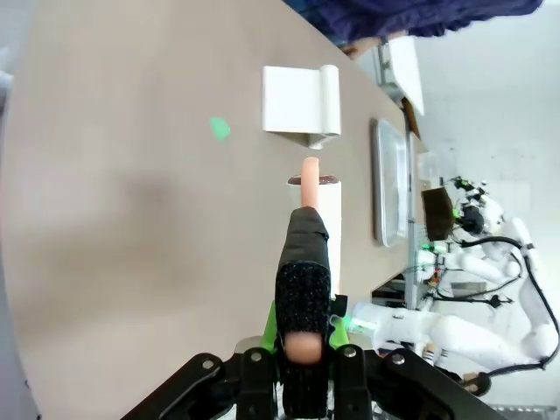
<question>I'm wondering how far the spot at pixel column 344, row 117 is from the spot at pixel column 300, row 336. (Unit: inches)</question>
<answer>Roughly 25.3in.</answer>
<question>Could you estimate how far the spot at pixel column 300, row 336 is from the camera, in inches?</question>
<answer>Its depth is about 4.1in.</answer>
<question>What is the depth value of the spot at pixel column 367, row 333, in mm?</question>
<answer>Looks like 1011mm.</answer>
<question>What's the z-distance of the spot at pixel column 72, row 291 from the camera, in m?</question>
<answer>It's 0.232m away.</answer>
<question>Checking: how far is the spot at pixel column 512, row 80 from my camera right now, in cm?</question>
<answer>It's 249.8cm away.</answer>
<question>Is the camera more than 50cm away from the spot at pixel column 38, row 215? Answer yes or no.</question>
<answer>no</answer>
